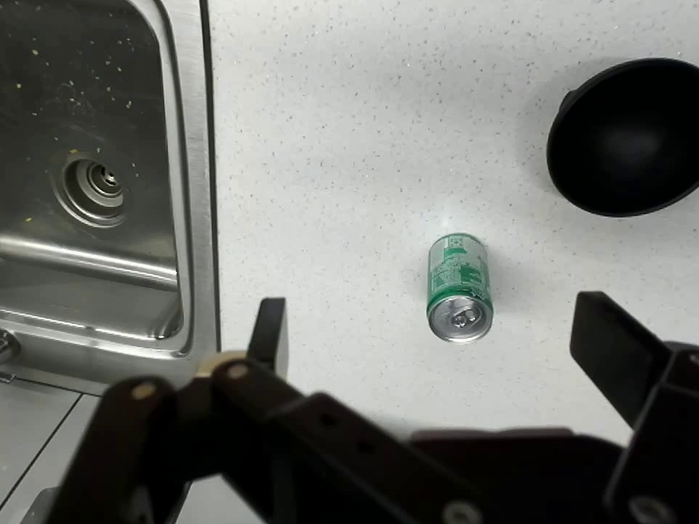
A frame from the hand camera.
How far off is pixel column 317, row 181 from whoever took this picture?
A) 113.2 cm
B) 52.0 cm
B
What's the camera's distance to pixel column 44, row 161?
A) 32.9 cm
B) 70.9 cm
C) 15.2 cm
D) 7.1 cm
B
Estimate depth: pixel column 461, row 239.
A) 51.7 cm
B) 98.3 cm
A
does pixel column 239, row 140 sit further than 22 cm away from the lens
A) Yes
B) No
A
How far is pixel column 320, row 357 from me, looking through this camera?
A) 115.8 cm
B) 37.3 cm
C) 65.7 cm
C
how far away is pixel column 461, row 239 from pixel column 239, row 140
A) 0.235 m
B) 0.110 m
A
